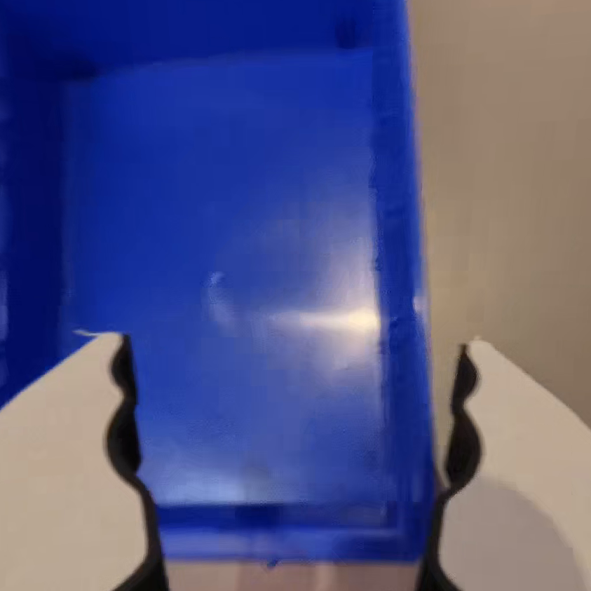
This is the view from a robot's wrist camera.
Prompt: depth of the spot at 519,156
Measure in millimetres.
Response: 318

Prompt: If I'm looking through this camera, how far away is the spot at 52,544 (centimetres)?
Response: 6.9

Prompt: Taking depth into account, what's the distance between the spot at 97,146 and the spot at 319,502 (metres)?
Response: 0.246

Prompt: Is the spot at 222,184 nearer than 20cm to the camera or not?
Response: No

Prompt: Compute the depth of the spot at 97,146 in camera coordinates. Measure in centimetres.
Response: 35.6

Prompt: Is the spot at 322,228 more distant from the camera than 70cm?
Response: No

